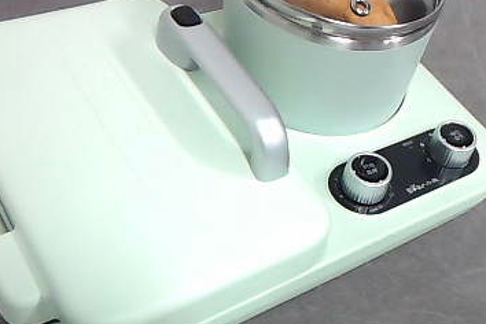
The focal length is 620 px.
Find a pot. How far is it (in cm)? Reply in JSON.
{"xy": [334, 76], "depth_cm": 42.4}
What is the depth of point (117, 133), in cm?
38.6
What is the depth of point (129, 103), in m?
0.402
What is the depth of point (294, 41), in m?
0.406
